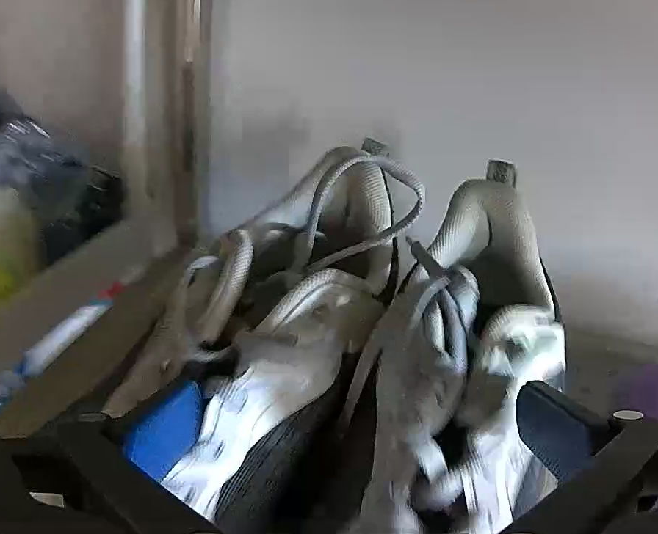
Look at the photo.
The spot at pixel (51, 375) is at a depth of 0.26m.
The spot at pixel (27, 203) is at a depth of 0.27m.
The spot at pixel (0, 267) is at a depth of 0.25m.
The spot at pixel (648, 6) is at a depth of 0.23m.
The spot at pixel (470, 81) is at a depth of 0.28m.
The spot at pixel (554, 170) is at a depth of 0.29m.
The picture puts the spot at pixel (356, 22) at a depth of 0.29m.
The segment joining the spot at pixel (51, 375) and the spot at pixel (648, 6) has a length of 0.37m.
